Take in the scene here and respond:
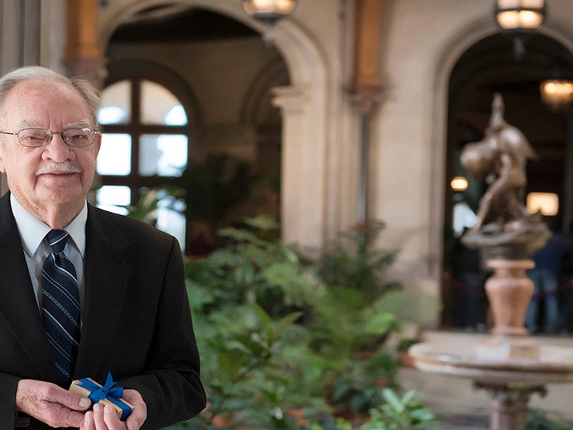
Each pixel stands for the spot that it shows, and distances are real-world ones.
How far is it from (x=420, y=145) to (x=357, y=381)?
186 inches

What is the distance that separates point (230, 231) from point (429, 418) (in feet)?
16.3

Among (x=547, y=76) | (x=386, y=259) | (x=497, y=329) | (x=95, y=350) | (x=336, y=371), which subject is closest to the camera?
(x=95, y=350)

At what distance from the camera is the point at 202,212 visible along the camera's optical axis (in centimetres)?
1516

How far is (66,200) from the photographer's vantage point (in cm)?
209

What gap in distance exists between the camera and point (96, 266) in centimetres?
217

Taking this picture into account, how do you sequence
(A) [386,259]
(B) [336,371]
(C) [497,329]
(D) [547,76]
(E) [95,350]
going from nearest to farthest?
(E) [95,350]
(C) [497,329]
(B) [336,371]
(A) [386,259]
(D) [547,76]

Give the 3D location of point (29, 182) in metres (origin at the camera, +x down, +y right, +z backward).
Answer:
(-0.07, -0.54, -2.09)

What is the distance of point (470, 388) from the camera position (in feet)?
33.9

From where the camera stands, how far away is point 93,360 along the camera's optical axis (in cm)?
209

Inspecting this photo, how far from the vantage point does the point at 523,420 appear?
697cm

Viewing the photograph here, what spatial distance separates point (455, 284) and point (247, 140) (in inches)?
195

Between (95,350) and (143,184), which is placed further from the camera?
(143,184)

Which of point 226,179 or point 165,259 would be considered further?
point 226,179

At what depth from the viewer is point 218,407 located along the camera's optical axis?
4.52 m

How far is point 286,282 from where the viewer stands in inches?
382

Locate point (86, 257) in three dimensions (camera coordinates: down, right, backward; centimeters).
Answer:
(9, -44, -219)

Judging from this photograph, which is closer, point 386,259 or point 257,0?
point 257,0

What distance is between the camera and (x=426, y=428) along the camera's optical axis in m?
5.30

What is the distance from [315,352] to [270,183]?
4402mm

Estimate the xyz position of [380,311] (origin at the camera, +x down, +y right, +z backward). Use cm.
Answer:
(103, 100, -1071)

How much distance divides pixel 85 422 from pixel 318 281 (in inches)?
395

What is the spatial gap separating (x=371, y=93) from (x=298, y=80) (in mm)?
1018
